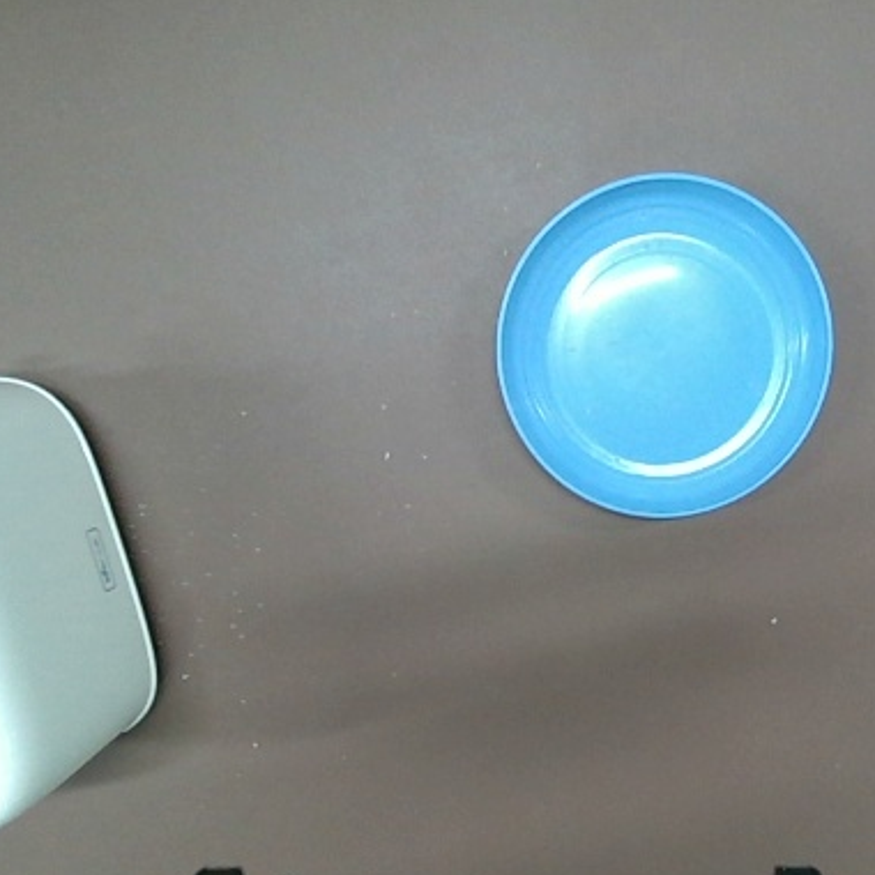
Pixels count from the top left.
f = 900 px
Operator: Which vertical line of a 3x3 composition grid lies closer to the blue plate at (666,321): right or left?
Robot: Right
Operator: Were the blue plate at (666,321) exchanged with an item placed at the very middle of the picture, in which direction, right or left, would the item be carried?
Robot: Right
